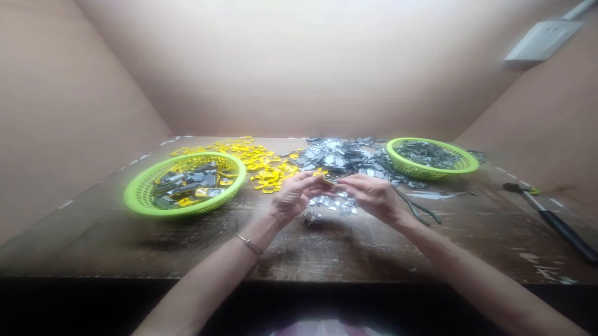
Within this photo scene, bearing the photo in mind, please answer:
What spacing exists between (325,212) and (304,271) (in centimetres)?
14.5

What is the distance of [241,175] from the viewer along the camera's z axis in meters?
0.359

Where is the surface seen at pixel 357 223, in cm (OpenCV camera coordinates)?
(12.7, 16.0, 33.6)

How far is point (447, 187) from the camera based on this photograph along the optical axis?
1.415ft

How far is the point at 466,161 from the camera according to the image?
441 mm

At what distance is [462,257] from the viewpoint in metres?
0.196

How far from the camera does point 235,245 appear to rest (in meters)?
0.225

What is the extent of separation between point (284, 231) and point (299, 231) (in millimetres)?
30

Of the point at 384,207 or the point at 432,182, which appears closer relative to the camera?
the point at 384,207

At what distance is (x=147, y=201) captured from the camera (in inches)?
13.08

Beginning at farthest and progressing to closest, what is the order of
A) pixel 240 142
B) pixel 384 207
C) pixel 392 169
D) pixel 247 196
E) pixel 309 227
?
pixel 240 142, pixel 392 169, pixel 247 196, pixel 309 227, pixel 384 207

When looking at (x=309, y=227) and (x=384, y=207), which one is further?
(x=309, y=227)

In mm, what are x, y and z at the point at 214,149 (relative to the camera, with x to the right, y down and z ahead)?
(-307, -90, 599)

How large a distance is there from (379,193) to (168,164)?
0.481 m

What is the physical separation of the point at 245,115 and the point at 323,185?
53.1 cm

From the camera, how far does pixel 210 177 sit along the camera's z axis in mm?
375

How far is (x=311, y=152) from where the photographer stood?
524 mm

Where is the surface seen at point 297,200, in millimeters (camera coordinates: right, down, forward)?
(-2, 72, 263)

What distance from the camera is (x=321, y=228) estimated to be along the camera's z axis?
0.324 meters

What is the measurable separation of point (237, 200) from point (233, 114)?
47.2 cm

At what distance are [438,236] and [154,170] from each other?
574mm

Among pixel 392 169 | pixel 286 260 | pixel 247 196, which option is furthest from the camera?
pixel 392 169

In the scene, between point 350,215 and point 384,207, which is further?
point 350,215
